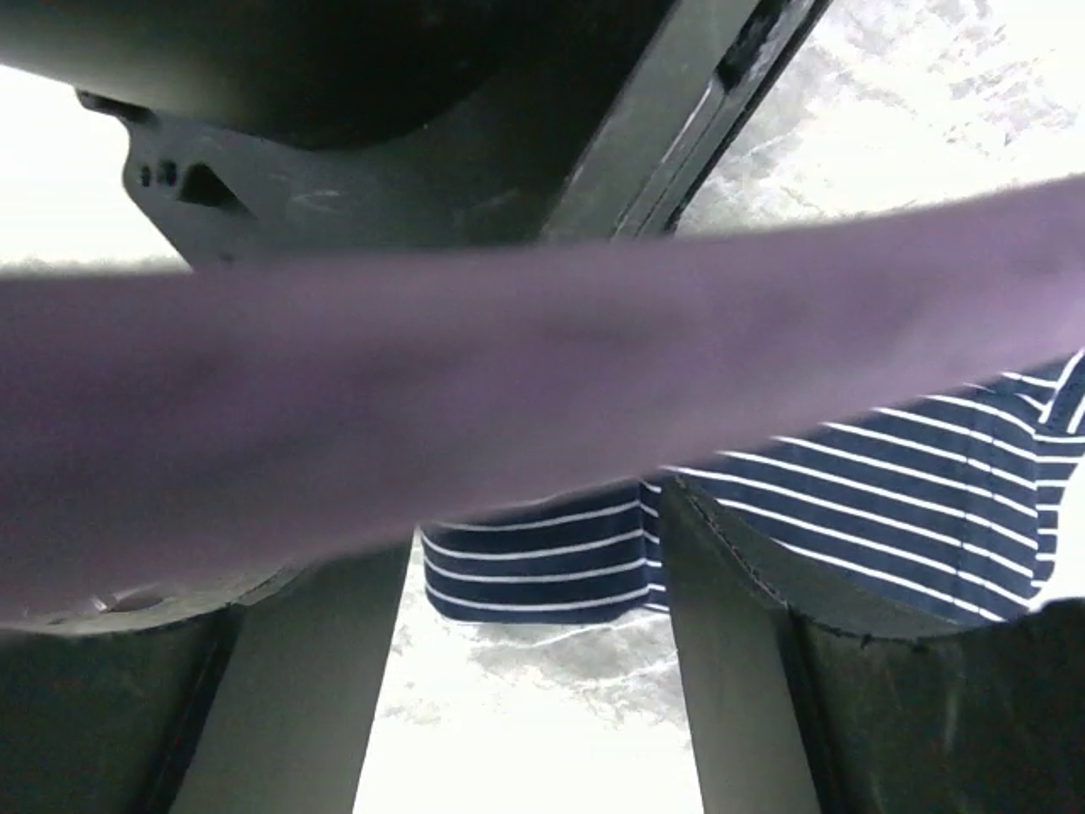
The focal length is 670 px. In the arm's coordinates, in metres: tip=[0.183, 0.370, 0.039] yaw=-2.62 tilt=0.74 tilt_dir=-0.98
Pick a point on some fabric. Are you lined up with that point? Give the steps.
Fabric: pixel (928, 499)
Going straight down, the gripper lands at: (540, 466)
Error right in the picture ~ 0.096 m
Error up in the picture ~ -0.007 m
Picture right, in the arm's axes = (cos(yaw), sin(yaw)) = (cos(-2.62), sin(-2.62)) = (-0.867, -0.498)
Picture up, in the arm's axes = (-sin(yaw), cos(yaw)) = (0.498, -0.867)
Move = error right * picture right + error up * picture up = 0.096 * (-0.867, -0.498) + (-0.007) * (0.498, -0.867) = (-0.087, -0.042) m
New position = tip + move = (0.183, 0.370) + (-0.087, -0.042) = (0.096, 0.328) m
Distance to move = sqrt((-0.087)**2 + (-0.042)**2) = 0.097 m
Lined up (within 0.02 m)? 0.097 >= 0.02, so no
